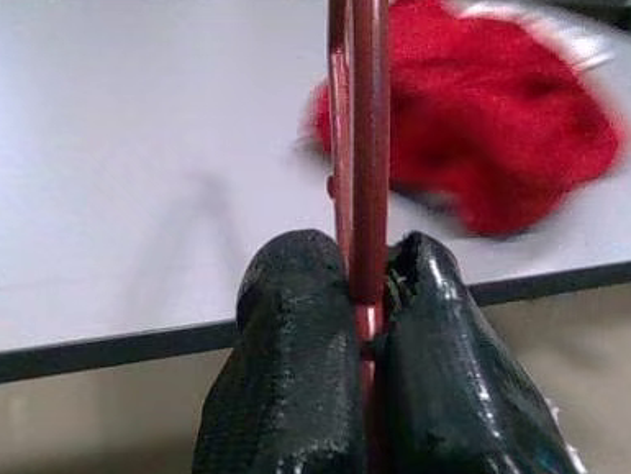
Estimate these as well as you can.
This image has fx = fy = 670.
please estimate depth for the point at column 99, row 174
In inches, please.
15.1 in
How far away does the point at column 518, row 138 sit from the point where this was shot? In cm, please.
34.7 cm
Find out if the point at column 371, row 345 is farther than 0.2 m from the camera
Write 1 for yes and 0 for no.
0
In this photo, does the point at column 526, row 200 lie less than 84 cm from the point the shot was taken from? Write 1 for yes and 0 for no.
1
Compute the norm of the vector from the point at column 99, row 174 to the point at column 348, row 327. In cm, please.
34.0 cm
